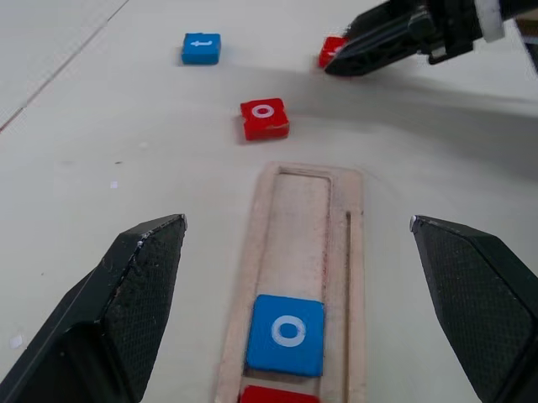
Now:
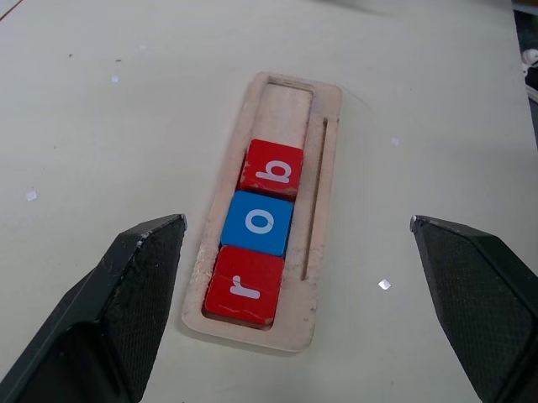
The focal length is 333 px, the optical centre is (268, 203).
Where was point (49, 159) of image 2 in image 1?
[41, 287]
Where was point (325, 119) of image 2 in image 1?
[348, 212]
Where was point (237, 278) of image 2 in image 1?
out of view
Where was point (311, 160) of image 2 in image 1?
[337, 266]
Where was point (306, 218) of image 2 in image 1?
[339, 345]
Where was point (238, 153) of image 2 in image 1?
[252, 266]
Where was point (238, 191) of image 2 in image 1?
[255, 316]
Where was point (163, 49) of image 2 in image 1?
[165, 144]
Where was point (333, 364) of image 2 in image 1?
out of view
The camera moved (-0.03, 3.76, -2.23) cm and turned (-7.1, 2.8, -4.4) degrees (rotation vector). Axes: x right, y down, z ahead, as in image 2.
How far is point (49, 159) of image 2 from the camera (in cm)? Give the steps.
Match in image 1: (41, 287)
Lens distortion: small
Corrected for the turn = (41, 287) rotated by (7.1, -2.8, 4.4) degrees = (17, 228)
Parallax in y = 228 - 159 = 69 px
Pixels from centre = 228 - 203 = 25 px
Depth = (focal length * move down - pixels from centre * move ahead) / parallax = (333 * 3.76 - 25 * (-2.23)) / 69 = (1252.08 - (-55.75)) / 69 = 1307.83 / 69 = 19.0 cm
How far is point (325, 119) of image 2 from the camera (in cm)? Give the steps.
Match in image 1: (348, 212)
Lens distortion: small
Corrected for the turn = (348, 212) rotated by (7.1, -2.8, 4.4) degrees = (332, 176)
Parallax in y = 176 - 119 = 57 px
Pixels from centre = 176 - 203 = -27 px
Depth = (focal length * move down - pixels from centre * move ahead) / parallax = (333 * 3.76 - (-27) * (-2.23)) / 57 = (1252.08 - 60.21) / 57 = 1191.87 / 57 = 20.9 cm
